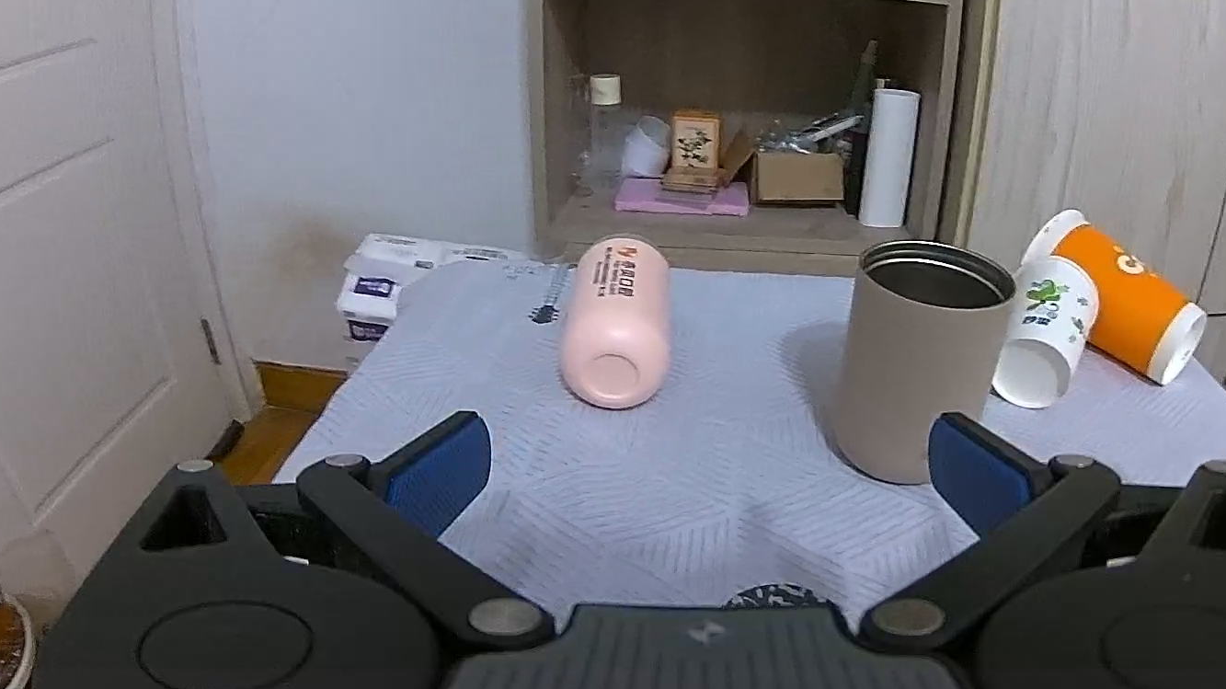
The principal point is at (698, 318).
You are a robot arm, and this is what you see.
Q1. Estimate where the beige tumbler is relative to the camera in 3D, returning x, y, z in inches with axes x right, y down, z forward.
A1. (3.7, 1.7, 11.2)

